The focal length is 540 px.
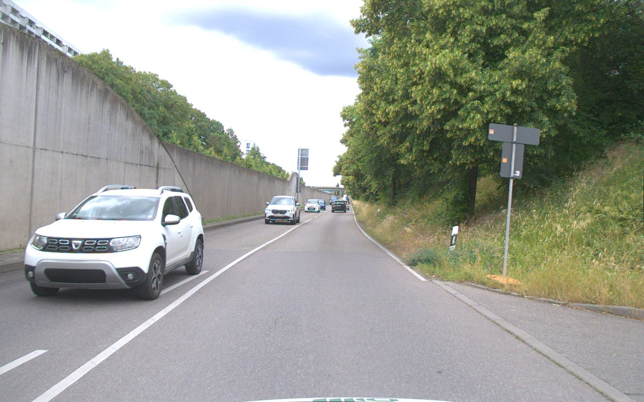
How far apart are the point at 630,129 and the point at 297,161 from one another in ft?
193

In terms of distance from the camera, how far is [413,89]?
15.2m

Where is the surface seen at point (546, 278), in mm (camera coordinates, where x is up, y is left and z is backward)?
(-1337, -3789, -9341)

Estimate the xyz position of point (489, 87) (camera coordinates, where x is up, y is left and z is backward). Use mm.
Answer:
(2778, -4287, -14294)

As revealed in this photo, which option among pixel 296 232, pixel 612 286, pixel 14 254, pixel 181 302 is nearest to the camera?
pixel 181 302

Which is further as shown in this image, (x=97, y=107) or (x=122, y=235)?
(x=97, y=107)

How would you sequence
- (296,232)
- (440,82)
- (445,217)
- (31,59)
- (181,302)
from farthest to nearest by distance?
(296,232) > (445,217) > (440,82) > (31,59) > (181,302)

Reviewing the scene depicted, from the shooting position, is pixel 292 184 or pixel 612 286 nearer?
pixel 612 286

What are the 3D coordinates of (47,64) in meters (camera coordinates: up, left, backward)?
(3.05, 6.73, -13.01)

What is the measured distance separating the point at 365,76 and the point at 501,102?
6307mm

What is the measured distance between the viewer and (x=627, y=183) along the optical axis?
1264cm

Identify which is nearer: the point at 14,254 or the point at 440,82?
the point at 14,254

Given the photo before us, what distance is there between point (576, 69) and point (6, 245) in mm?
17432

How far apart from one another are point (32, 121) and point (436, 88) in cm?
1011

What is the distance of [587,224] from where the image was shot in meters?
11.9

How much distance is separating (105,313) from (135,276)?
116 centimetres

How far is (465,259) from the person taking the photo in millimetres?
11022

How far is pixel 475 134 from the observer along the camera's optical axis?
46.6 ft

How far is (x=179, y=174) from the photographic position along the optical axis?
23.4 meters

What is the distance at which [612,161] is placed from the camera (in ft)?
46.6

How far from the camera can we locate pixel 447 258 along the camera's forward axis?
41.4 ft

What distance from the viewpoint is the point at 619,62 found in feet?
53.3

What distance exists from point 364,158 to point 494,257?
1983cm
